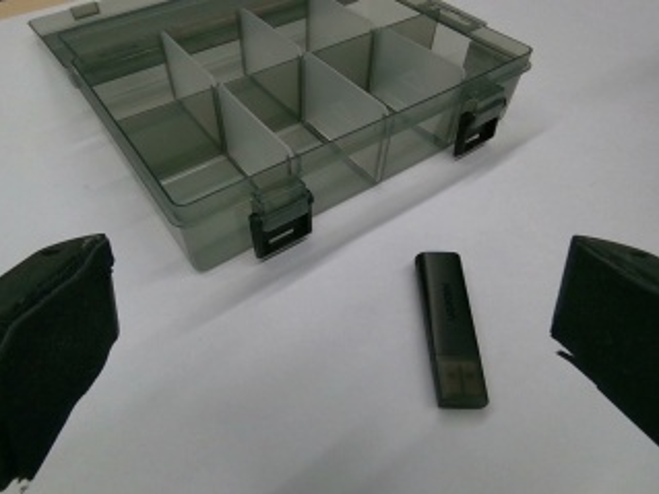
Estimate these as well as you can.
1. Quick one: depth of the stick? Roughly is fine.
around 6 inches
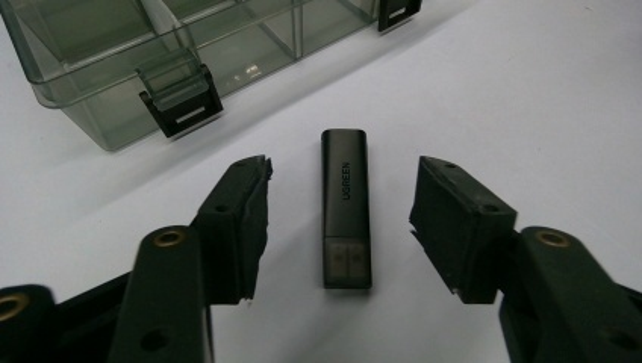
2. Quick one: depth of the black UGREEN stick? Roughly is fine.
around 5 inches
